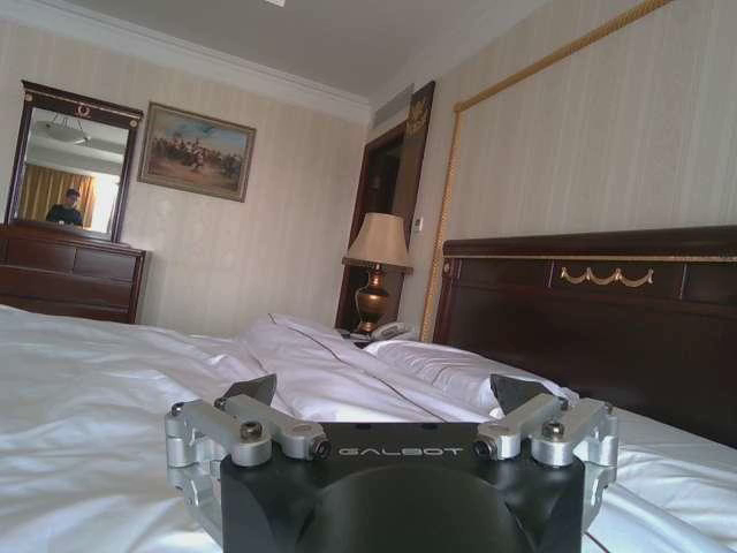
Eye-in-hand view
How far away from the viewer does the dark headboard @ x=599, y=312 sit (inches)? 57
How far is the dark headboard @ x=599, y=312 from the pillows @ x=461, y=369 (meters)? 0.48
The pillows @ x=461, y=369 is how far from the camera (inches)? 60
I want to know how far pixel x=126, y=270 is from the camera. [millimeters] 2982
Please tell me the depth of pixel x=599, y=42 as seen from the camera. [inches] 66
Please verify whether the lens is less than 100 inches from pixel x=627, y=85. yes
